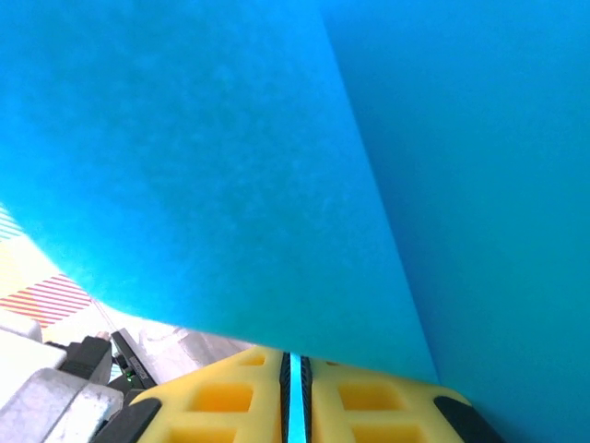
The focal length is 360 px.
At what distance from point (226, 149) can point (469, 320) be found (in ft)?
0.144

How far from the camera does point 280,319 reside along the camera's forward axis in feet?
0.201

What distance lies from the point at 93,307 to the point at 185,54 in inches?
29.58

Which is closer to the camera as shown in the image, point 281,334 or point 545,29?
point 545,29

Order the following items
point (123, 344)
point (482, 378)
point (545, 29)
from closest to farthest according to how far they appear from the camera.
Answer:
point (545, 29) → point (482, 378) → point (123, 344)

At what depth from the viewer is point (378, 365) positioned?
66 mm

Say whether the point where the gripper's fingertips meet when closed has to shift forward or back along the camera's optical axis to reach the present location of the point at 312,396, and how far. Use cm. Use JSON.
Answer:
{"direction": "back", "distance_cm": 2.7}

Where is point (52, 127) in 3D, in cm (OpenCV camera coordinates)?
(-3.1, -1.2, 4.6)

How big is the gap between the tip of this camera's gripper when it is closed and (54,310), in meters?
0.695

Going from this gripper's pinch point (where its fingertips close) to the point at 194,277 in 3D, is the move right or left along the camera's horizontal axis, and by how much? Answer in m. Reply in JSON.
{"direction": "left", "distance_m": 0.017}

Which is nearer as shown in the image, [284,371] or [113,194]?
[113,194]

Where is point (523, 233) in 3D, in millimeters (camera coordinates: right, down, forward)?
(28, 1, 43)

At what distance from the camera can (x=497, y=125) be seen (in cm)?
4.0

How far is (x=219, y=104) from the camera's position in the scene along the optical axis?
0.150 ft

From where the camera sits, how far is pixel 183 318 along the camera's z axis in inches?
2.43

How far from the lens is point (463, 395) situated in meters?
0.063

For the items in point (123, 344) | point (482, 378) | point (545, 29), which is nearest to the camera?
point (545, 29)

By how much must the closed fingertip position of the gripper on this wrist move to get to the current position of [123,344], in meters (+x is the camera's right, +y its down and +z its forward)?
(-0.217, 0.123, 0.373)

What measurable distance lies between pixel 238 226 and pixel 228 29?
0.026 metres

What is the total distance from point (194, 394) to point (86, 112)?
0.166 ft

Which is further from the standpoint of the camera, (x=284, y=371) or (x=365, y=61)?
(x=284, y=371)

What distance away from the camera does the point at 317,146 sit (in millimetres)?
49

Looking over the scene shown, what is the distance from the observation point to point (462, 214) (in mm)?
48

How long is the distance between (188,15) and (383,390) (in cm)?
6.9

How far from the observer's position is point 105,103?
0.148 ft

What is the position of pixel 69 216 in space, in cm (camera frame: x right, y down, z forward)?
(-3.2, -0.1, 5.2)
